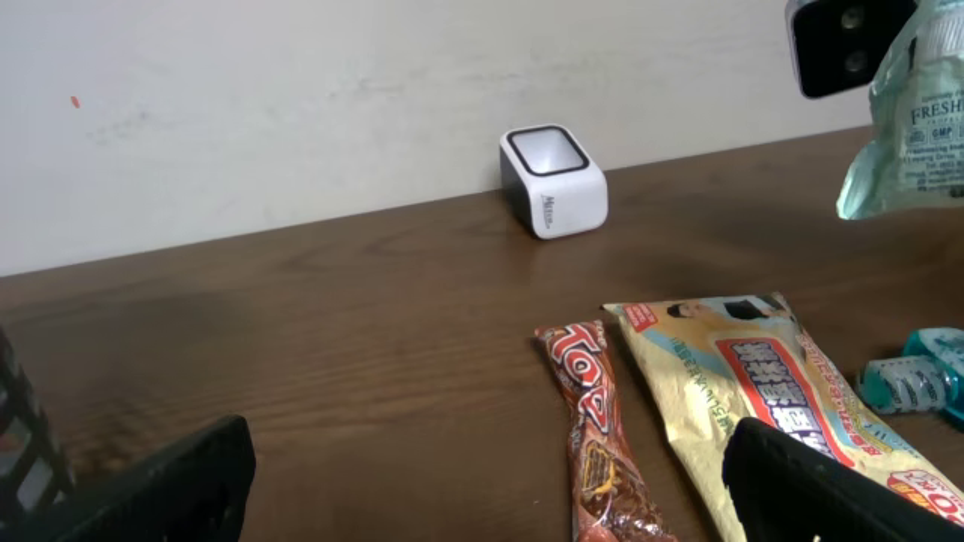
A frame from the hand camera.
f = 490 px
Input: Which direction along each gripper axis, and how far, to get the fingertips on the red snack packet? Roughly is fine. Use a full sentence.
Output: Seen from the gripper's frame, the fingertips reach the red snack packet by moving 3in to the right, 5in down and 3in forward.
Input: Is the bottle near (912,383) at a distance of less than 20in from the tips of the gripper fingers?
Output: Yes
